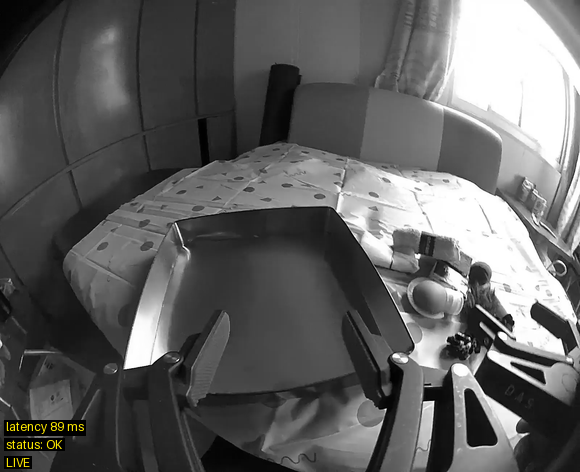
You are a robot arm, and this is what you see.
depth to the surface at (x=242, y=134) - 1418 millimeters
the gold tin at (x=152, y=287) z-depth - 249 millimeters
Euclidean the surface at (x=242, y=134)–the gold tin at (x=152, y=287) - 1478 millimeters
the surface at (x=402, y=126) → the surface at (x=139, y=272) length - 1111 millimeters
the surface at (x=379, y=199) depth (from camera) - 548 millimeters
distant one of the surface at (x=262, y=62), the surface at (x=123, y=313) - the surface at (x=262, y=62)
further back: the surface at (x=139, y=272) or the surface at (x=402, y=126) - the surface at (x=402, y=126)
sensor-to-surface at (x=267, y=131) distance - 1121 millimeters
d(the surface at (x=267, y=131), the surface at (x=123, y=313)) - 1168 millimeters
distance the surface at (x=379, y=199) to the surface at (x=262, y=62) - 1248 millimeters
